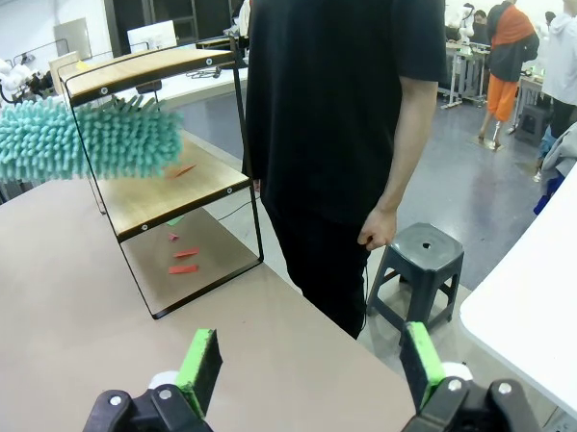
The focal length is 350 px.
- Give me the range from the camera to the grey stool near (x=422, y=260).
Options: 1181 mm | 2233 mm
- 1181 mm
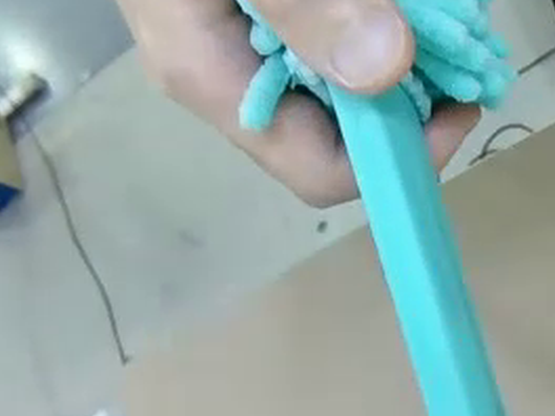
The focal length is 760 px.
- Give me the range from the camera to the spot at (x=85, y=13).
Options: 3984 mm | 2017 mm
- 2017 mm
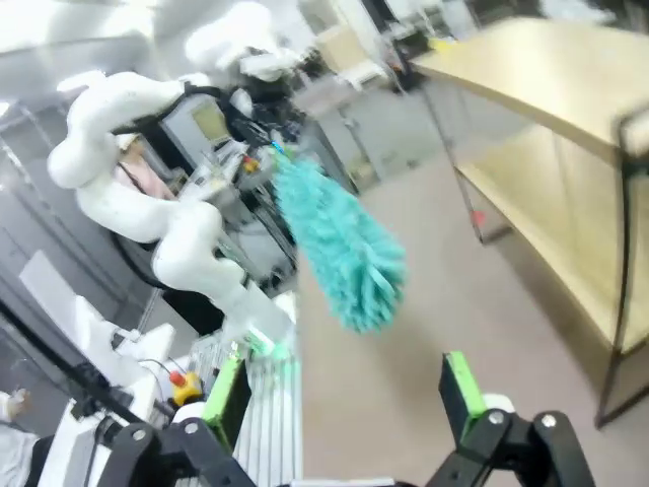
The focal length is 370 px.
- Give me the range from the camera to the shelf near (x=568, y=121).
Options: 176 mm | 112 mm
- 176 mm
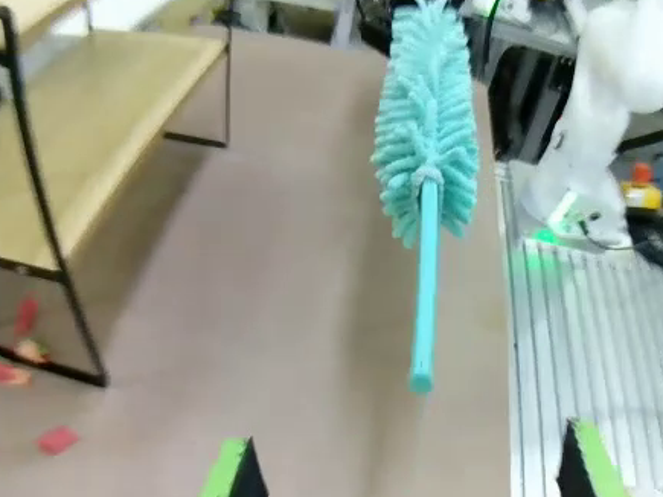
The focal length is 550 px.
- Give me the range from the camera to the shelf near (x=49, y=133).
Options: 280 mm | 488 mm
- 488 mm
